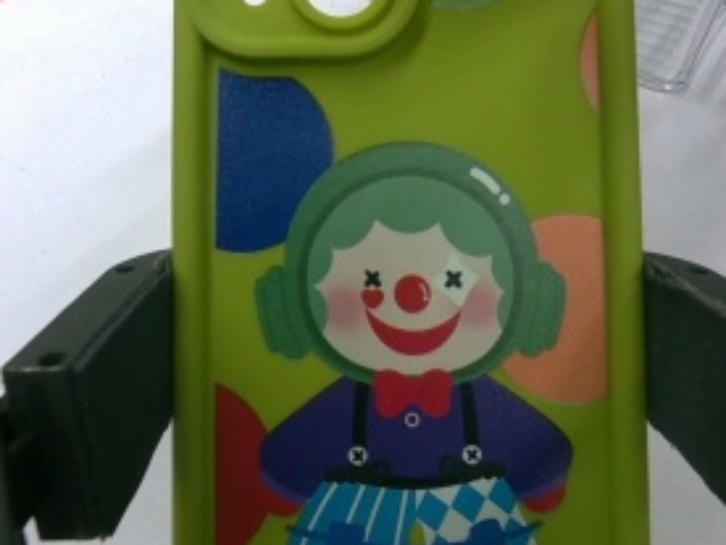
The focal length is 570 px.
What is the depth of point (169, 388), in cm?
8.3
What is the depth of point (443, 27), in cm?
8.5
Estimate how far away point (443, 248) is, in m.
0.083
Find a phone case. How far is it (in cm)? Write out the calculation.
Location: (406, 235)
Endpoints: (174, 242), (637, 242)
Apparent size = 637 − 174 = 463 px
Physical size ≈ 6.8 cm
Depth = focal length × physical size / apparent size = 570 × 6.8 / 463 = 8.4 cm
